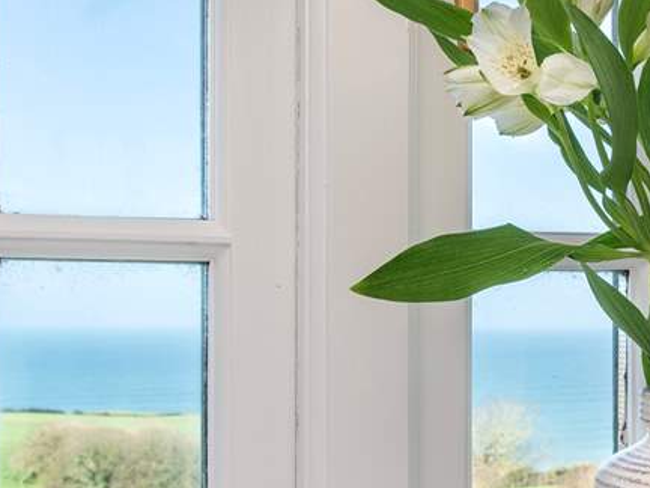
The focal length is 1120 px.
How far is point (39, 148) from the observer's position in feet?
3.15

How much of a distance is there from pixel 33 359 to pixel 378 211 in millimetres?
308

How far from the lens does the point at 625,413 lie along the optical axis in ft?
3.52

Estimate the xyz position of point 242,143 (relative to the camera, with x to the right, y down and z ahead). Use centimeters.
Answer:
(-7, -9, 97)

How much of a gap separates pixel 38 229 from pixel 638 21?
497 millimetres

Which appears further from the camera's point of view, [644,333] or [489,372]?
[489,372]

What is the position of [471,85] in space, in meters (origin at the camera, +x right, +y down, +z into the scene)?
(0.10, -0.11, 0.77)

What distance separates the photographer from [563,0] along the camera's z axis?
29.9 inches

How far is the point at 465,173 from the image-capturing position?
1.01 m

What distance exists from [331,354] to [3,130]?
0.32m

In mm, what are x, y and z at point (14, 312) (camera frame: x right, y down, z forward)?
(-250, 56, 946)

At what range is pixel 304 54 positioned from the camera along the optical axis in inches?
38.4

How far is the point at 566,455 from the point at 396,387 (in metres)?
0.23

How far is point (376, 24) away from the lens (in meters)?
0.95

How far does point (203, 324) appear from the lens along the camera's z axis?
3.23ft

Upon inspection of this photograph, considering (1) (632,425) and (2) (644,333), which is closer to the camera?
(2) (644,333)

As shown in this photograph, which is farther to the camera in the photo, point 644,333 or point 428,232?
point 428,232

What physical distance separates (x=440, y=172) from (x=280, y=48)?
18 centimetres

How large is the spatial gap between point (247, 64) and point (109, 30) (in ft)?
0.39

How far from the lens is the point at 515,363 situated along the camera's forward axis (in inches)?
41.4

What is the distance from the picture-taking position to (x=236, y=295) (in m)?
0.96
